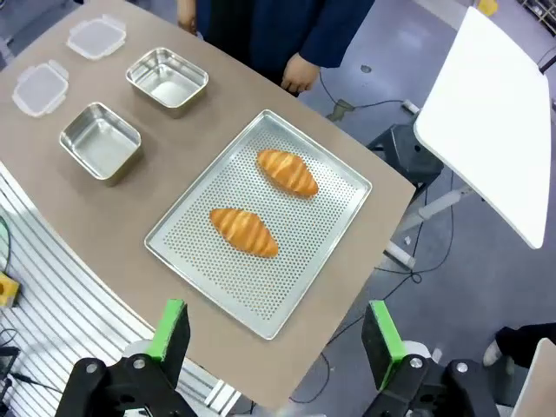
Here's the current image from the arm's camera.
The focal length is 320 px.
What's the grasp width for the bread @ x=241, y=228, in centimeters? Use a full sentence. The width across the bread @ x=241, y=228 works out to 6.9 cm.
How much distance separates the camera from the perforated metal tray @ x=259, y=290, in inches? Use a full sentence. The depth of the perforated metal tray @ x=259, y=290 is 23.1 in.
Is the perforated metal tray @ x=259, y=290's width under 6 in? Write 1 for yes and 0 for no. 0
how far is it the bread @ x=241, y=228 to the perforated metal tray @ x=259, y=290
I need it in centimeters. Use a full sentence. distance from the bread @ x=241, y=228 to the perforated metal tray @ x=259, y=290 is roughly 12.5 cm
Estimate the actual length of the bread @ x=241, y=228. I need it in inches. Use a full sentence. At full length, the bread @ x=241, y=228 measures close to 5.0 in.
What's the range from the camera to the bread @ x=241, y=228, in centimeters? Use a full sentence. From the viewpoint of this photo, the bread @ x=241, y=228 is 57.0 cm away.
